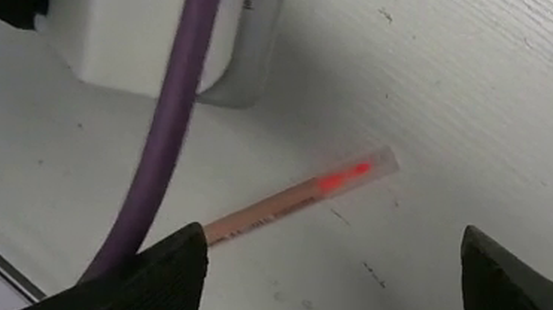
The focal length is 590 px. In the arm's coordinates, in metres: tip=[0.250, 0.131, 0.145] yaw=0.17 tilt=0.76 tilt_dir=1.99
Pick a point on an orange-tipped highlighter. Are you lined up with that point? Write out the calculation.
Orange-tipped highlighter: at (377, 164)
Where the gripper would land if lowered straight down: (408, 165)
Error right in the image: about -0.014 m
Error up in the image: about -0.001 m
Image right, in the arm's axes = (cos(yaw), sin(yaw)) = (cos(0.17), sin(0.17)) = (0.986, 0.169)
Image up, in the arm's axes = (-sin(yaw), cos(yaw)) = (-0.169, 0.986)
Move = error right * image right + error up * image up = -0.014 * (0.986, 0.169) + (-0.001) * (-0.169, 0.986) = (-0.014, -0.003) m
Target = tip + move = (0.250, 0.131) + (-0.014, -0.003) = (0.236, 0.128) m
Distance to move = sqrt((-0.014)^2 + (-0.003)^2) = 0.014 m
Lined up (within 0.02 m)? 0.014 < 0.02, so yes
